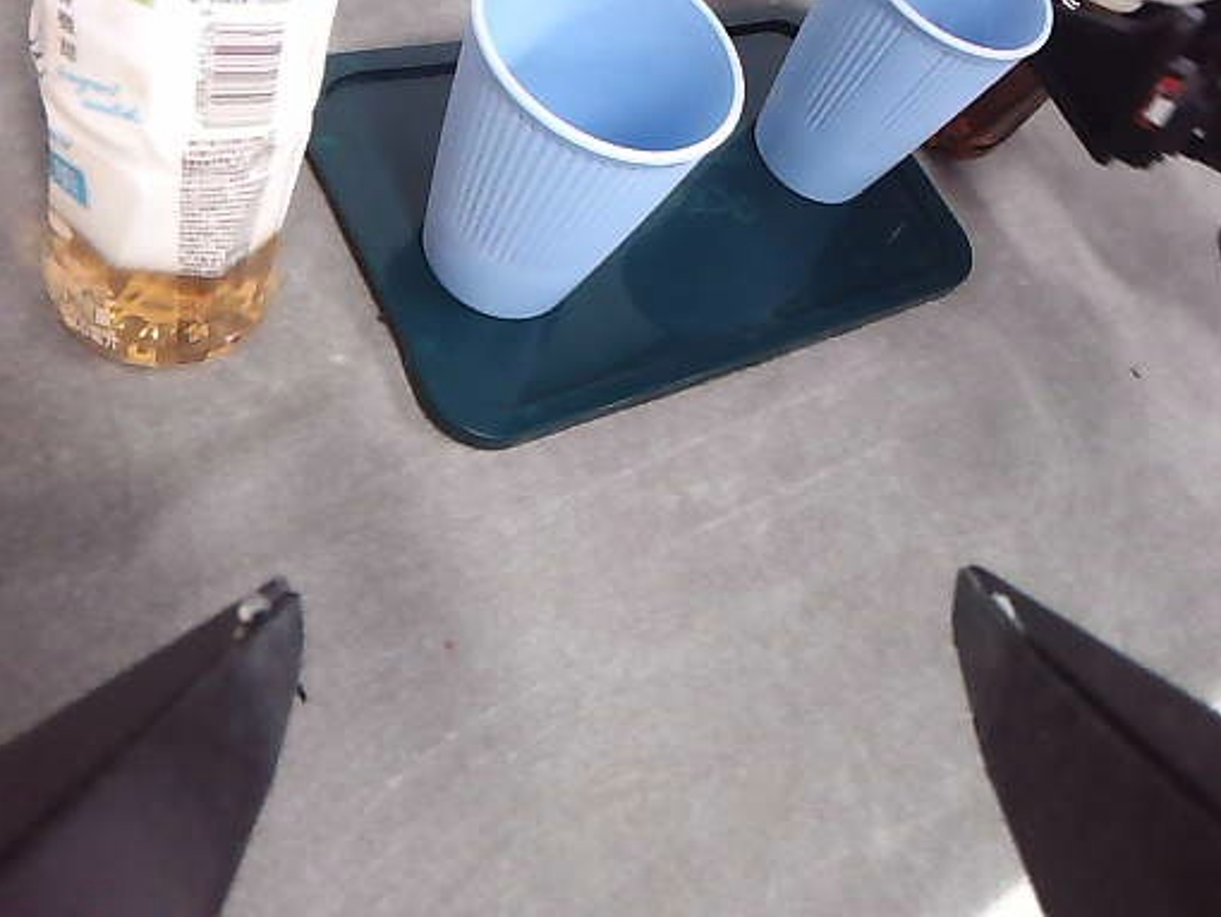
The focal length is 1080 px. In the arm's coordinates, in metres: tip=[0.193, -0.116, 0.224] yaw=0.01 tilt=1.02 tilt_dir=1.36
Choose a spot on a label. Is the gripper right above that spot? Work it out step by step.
Label: pixel (178, 20)
Where the gripper would land: (368, 900)
Offset right in the picture ≈ -0.077 m
Offset up in the picture ≈ 0.128 m
Picture right, in the arm's axes = (cos(yaw), sin(yaw)) = (cos(0.01), sin(0.01)) = (1.000, 0.010)
Picture up, in the arm's axes = (-sin(yaw), cos(yaw)) = (-0.010, 1.000)
Move = offset right · picture right + offset up · picture up = -0.077 · (1.000, 0.010) + 0.128 · (-0.010, 1.000) = (-0.078, 0.127) m
Goal = tip + move = (0.193, -0.116) + (-0.078, 0.127) = (0.115, 0.011) m
Length of the move = √((-0.078)² + 0.127²) = 0.149 m
Lined up (within 0.02 m)? 0.149 ≥ 0.02, so no
